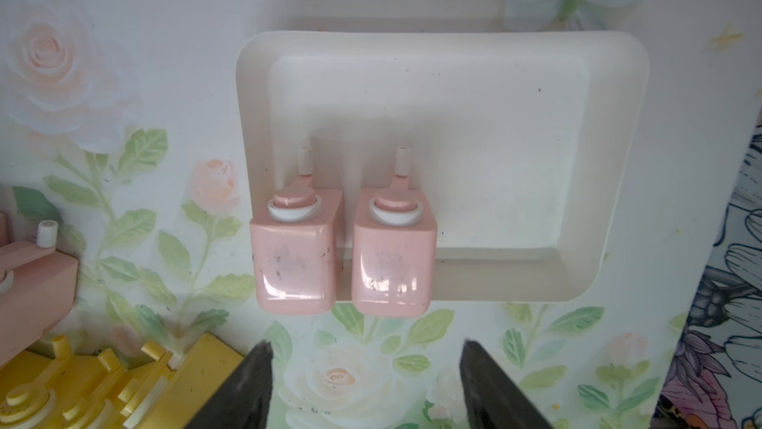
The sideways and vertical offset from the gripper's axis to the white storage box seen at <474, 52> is 8.0 cm to the right and 7.5 cm up.
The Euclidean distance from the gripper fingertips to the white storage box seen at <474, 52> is 20.8 cm.
